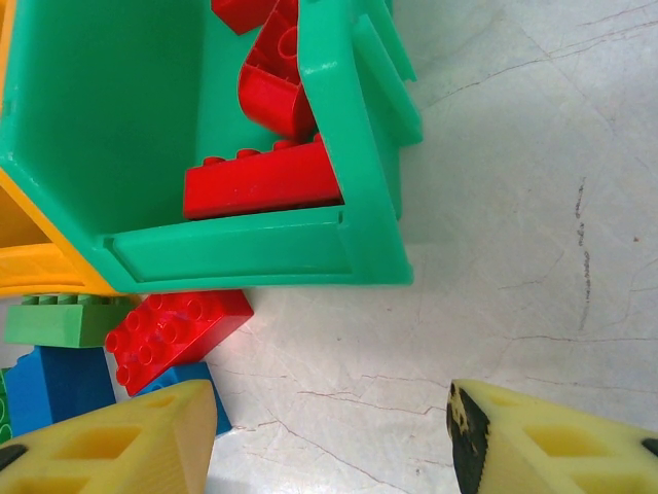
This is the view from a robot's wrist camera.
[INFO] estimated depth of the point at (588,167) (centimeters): 12.2
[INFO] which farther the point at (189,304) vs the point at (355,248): point at (189,304)
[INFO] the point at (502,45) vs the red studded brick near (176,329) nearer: point at (502,45)
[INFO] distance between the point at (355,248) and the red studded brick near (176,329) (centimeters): 9.1
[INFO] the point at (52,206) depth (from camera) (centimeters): 13.5
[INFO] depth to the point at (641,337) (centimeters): 11.1
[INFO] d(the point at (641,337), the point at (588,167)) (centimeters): 5.1
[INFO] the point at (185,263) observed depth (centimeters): 14.1
